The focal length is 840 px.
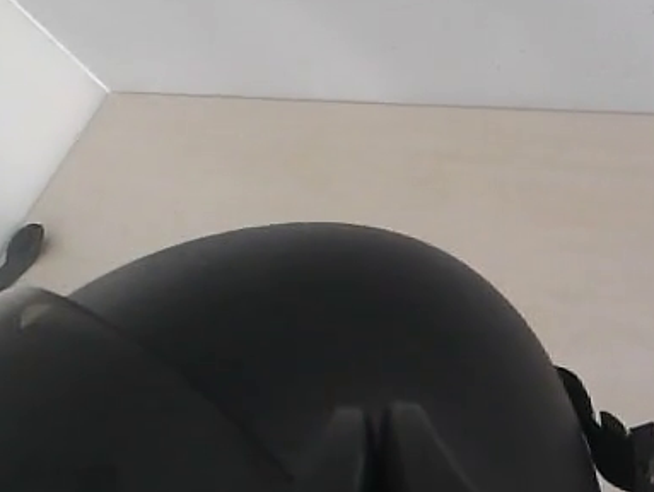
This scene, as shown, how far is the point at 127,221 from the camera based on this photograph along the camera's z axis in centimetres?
98.4

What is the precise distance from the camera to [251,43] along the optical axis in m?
0.873

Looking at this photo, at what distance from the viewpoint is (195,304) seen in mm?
228

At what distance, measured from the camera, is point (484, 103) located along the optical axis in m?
0.769

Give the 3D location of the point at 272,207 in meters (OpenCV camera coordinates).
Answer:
(-0.055, -0.039, 0.861)

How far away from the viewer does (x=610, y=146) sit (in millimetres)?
676

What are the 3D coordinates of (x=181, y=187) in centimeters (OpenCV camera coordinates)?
(-16.4, -6.7, 96.5)

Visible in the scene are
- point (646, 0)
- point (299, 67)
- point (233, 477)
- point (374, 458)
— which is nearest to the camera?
point (374, 458)

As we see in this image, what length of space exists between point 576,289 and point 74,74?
0.776 m

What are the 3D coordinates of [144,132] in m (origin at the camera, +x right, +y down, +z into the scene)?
(-0.229, -0.143, 1.074)

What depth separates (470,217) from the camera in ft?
2.337

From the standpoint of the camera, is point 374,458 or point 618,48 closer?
point 374,458

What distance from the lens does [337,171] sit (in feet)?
2.749

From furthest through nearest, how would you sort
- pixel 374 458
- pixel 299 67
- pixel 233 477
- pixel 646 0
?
1. pixel 299 67
2. pixel 646 0
3. pixel 233 477
4. pixel 374 458

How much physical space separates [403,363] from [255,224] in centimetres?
64.4

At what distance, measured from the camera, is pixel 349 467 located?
0.318 ft

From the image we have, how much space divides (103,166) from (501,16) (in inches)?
23.79

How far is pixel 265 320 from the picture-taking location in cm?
22.4

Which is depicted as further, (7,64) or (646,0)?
(7,64)

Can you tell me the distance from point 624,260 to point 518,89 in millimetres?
193

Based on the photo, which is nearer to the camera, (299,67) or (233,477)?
(233,477)

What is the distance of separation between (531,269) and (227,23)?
0.414 m

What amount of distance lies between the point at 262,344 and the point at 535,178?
0.524 metres
